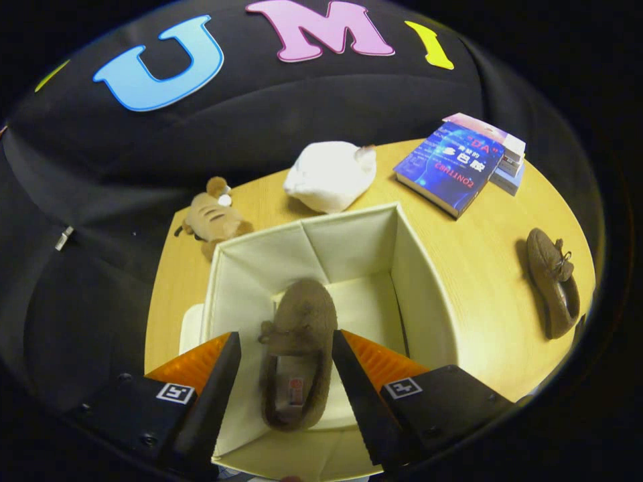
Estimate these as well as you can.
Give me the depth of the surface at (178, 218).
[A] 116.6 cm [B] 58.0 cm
[B]
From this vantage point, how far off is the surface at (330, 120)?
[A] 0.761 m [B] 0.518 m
[B]
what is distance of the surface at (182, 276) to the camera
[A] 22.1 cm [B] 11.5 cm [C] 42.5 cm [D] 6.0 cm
[C]
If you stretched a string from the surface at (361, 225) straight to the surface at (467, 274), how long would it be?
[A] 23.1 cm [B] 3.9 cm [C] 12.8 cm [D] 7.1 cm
[A]
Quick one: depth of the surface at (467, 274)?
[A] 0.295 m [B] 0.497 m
[A]
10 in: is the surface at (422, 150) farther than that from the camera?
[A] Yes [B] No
[A]
